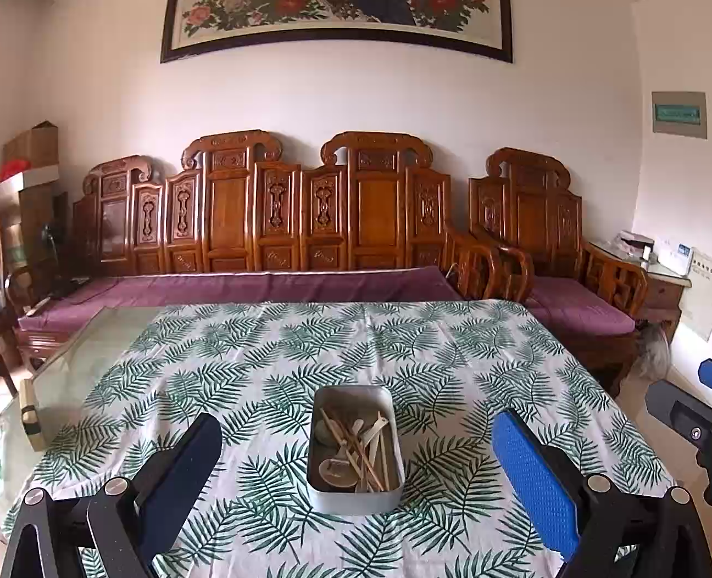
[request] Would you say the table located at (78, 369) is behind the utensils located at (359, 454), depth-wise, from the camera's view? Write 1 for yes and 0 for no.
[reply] 1
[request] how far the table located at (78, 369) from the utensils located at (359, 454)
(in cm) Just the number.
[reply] 68.9
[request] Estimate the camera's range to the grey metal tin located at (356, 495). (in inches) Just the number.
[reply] 13.2
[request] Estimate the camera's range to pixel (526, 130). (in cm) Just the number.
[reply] 148.0
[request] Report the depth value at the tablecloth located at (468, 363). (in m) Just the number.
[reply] 0.680
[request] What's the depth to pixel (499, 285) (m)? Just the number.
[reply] 1.041
